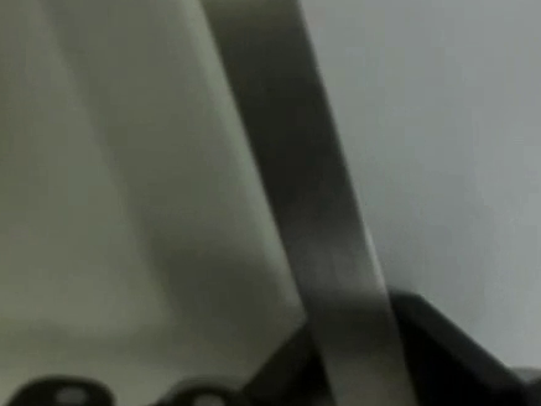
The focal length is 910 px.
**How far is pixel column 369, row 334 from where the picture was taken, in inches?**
5.7 in

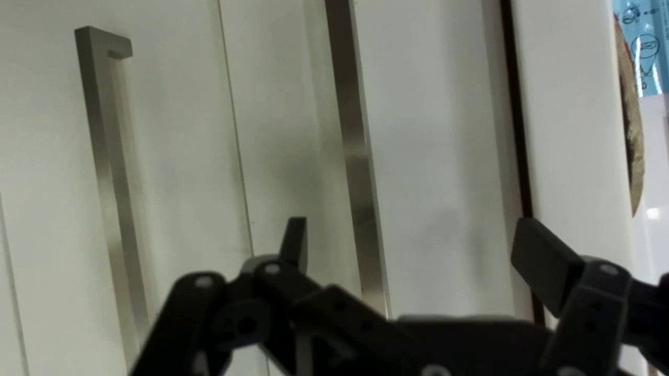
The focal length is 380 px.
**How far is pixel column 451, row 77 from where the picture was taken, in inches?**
8.0 in

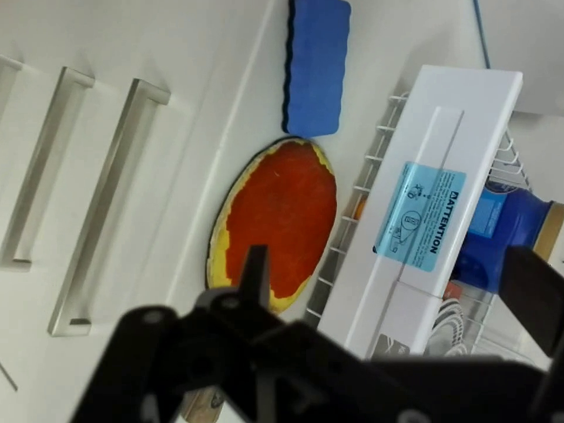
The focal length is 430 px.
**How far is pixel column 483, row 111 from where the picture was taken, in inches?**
15.3 in

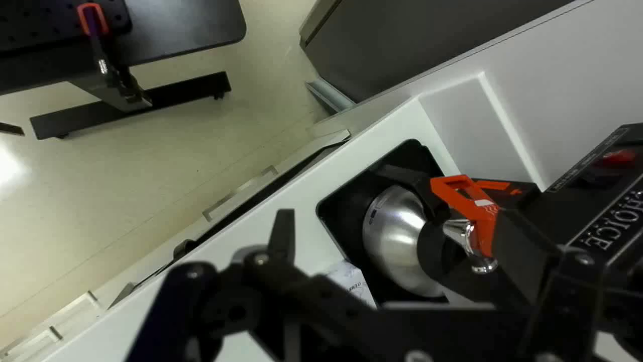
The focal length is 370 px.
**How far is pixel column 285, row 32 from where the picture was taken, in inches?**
58.4 in

